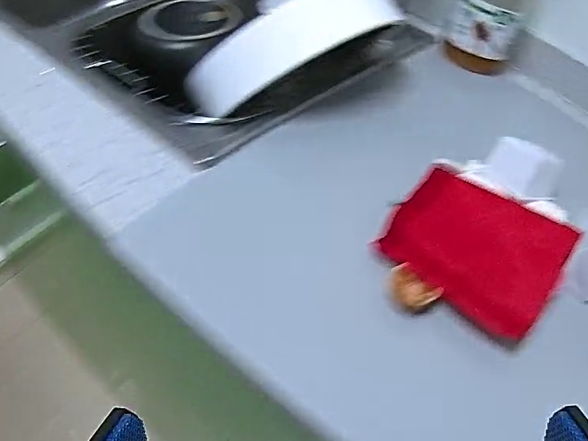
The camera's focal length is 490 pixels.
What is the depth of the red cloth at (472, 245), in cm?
34.2
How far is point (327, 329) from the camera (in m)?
0.314
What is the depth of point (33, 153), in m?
0.357
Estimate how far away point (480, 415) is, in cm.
29.8
